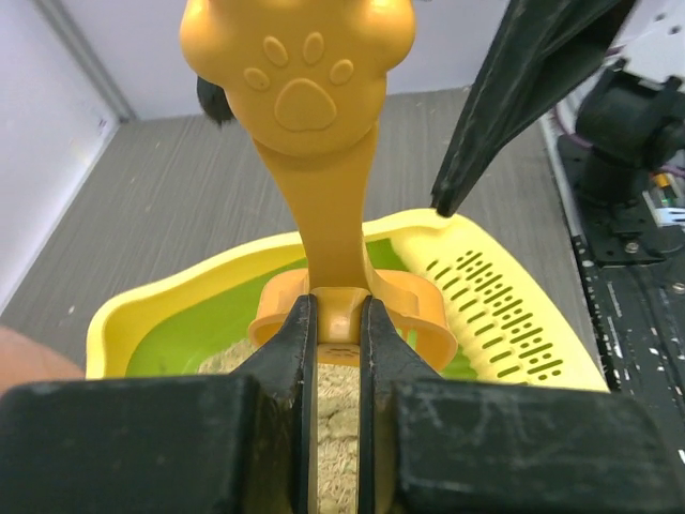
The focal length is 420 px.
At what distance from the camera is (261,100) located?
80mm

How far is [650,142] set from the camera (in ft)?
1.206

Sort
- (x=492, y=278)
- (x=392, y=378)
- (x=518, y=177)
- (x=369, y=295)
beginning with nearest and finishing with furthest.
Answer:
1. (x=392, y=378)
2. (x=369, y=295)
3. (x=492, y=278)
4. (x=518, y=177)

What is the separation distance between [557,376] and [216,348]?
0.317 m

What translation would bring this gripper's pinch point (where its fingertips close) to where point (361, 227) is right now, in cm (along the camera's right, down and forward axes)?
(0.7, -2.6, -2.9)

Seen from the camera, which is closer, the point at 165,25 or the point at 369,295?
the point at 369,295

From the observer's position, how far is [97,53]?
71.4 cm

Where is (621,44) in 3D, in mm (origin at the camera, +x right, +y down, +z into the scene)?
(246, -189, 366)

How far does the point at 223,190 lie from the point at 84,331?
0.839 ft

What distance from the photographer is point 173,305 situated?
0.354 meters

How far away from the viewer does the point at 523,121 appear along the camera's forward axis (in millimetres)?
117

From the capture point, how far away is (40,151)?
0.641 metres

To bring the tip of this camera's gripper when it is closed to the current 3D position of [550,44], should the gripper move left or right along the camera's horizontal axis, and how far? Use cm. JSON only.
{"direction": "right", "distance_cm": 5.1}

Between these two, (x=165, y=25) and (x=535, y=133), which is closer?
(x=535, y=133)

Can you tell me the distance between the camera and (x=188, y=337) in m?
0.407

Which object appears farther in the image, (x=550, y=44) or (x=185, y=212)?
(x=185, y=212)

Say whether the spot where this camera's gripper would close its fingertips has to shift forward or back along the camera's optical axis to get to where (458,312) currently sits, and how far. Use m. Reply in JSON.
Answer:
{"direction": "forward", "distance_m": 0.189}

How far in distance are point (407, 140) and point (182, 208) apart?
0.337 m

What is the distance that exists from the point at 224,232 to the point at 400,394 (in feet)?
1.778

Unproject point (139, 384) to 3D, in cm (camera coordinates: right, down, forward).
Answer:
(-1.7, 1.0, 3.4)

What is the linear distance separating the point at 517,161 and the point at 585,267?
0.174m

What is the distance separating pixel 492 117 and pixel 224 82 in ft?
0.178

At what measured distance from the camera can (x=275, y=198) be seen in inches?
22.70

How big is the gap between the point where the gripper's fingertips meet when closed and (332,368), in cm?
27.3

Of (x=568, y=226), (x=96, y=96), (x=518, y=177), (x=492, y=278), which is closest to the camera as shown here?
(x=492, y=278)

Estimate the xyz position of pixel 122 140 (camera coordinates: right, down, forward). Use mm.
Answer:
(-392, -210, 739)

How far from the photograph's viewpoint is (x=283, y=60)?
0.073m
